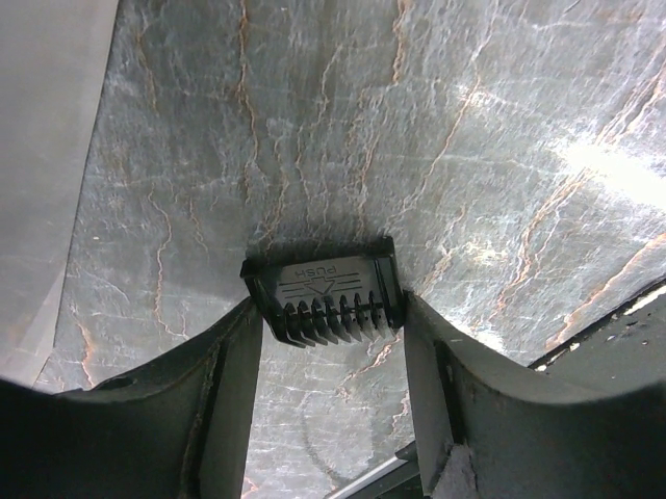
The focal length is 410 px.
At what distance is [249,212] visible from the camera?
0.122 metres

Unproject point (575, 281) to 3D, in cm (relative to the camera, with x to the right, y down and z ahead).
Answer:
(8.3, 1.1, 14.2)

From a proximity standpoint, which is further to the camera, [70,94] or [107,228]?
[107,228]

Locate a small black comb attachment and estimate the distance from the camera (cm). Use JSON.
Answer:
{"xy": [328, 296], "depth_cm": 13.9}

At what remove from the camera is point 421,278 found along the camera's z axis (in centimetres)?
14.1

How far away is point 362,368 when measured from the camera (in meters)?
0.184

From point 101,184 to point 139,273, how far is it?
3.8cm

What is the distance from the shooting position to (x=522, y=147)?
0.106 m

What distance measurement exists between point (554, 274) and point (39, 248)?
0.174 m

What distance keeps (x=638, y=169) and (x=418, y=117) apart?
6.4cm

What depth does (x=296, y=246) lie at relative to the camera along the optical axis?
13.1cm

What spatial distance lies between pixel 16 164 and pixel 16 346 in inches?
4.12

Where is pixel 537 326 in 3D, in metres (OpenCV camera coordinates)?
(0.079, 0.030, 0.161)

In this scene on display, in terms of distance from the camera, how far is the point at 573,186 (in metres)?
0.114

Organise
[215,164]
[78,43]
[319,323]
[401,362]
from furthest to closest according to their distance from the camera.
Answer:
[401,362] > [319,323] > [215,164] > [78,43]

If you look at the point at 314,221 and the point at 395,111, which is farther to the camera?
the point at 314,221

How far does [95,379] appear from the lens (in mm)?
194

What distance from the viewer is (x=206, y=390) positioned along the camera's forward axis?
3.24 inches
